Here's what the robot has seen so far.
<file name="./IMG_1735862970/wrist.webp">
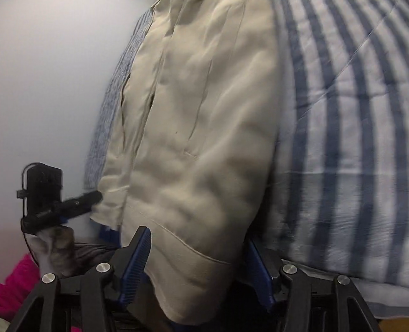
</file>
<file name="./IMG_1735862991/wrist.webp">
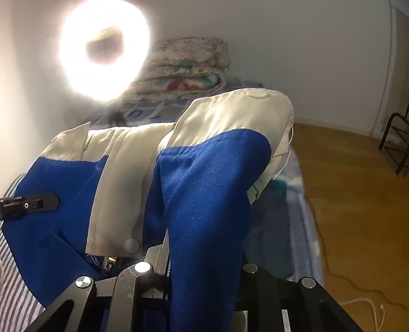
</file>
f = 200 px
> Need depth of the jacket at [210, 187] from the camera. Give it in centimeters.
8.5
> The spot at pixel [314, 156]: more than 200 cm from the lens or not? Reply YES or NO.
NO
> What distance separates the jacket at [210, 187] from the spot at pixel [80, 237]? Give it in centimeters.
13.7
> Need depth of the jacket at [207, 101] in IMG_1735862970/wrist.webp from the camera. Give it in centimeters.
15.6
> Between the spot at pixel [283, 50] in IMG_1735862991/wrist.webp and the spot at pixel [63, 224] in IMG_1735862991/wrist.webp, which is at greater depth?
spot at pixel [283, 50] in IMG_1735862991/wrist.webp
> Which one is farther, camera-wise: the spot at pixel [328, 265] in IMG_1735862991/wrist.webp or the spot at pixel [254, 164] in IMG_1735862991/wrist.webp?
spot at pixel [328, 265] in IMG_1735862991/wrist.webp
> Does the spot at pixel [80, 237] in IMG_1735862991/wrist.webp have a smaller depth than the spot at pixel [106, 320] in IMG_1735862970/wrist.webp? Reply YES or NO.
NO
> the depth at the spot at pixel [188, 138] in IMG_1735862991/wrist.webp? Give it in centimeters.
13.9
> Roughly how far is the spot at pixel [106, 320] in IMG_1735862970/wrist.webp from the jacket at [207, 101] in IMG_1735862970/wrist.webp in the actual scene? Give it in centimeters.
15.7
